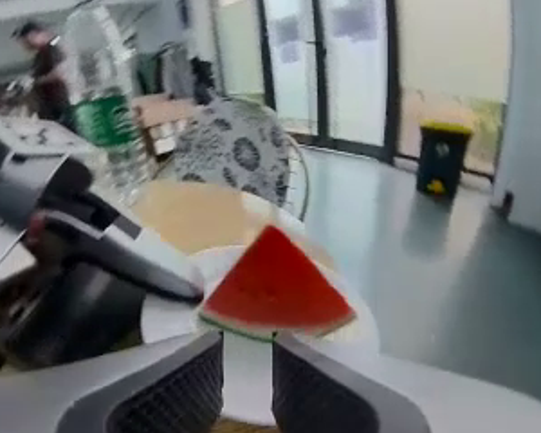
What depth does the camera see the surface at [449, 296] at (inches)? 41.0 in.
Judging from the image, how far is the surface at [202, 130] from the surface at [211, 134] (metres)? 0.031 m.
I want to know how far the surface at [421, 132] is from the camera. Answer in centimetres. 173.4 cm.
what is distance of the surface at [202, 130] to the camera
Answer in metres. 0.729 m.
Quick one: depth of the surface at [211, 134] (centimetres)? 72.3 cm.
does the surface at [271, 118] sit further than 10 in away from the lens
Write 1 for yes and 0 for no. 1
